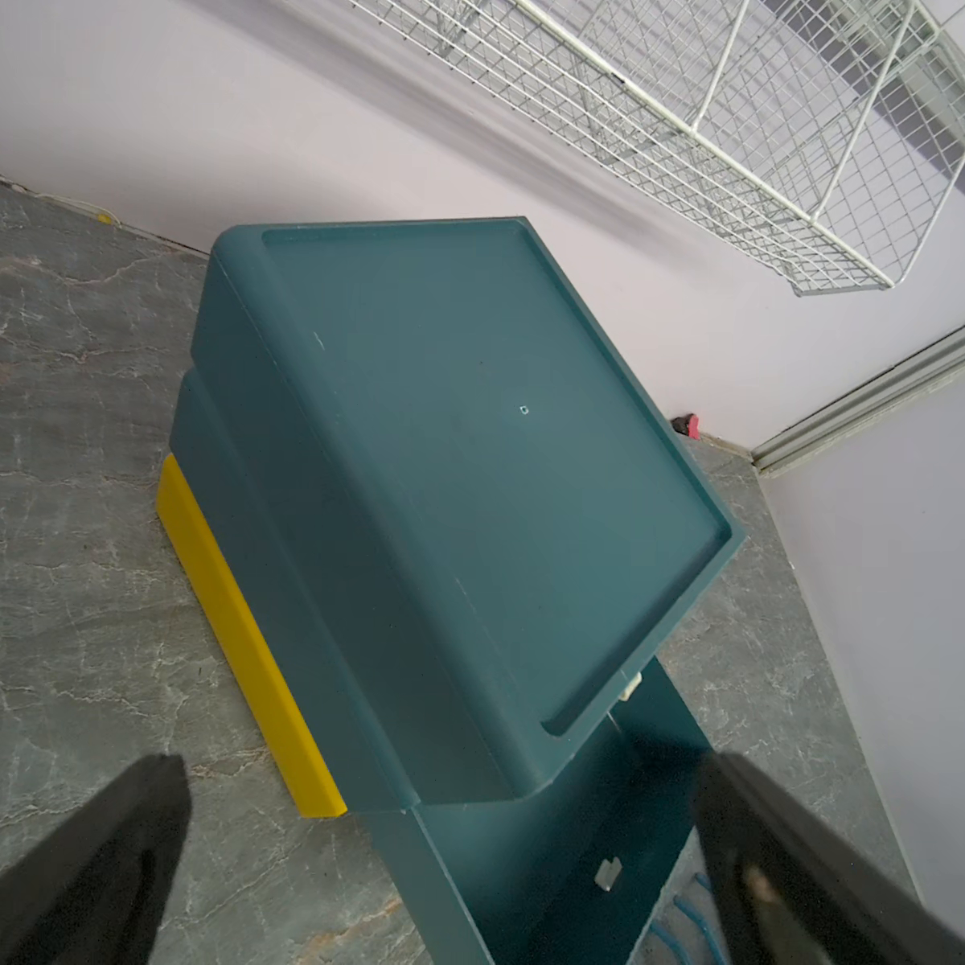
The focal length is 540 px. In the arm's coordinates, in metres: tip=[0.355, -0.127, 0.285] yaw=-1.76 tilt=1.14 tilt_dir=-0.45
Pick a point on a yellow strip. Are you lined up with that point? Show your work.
Yellow strip: at (240, 634)
Where the gripper would land, going straight down: (183, 844)
Offset right in the picture ~ -0.001 m
Offset up in the picture ~ 0.088 m
Picture right, in the arm's axes = (cos(yaw), sin(yaw)) = (cos(-1.76), sin(-1.76)) = (-0.188, -0.982)
Picture up, in the arm's axes = (-sin(yaw), cos(yaw)) = (0.982, -0.188)
Move = offset right * picture right + offset up * picture up = -0.001 * (-0.188, -0.982) + 0.088 * (0.982, -0.188) = (0.087, -0.016) m
New position = tip + move = (0.355, -0.127) + (0.087, -0.016) = (0.442, -0.143) m
Length of the move = sqrt(0.087**2 + (-0.016)**2) = 0.088 m
Lined up (within 0.02 m)? 0.088 >= 0.02, so no
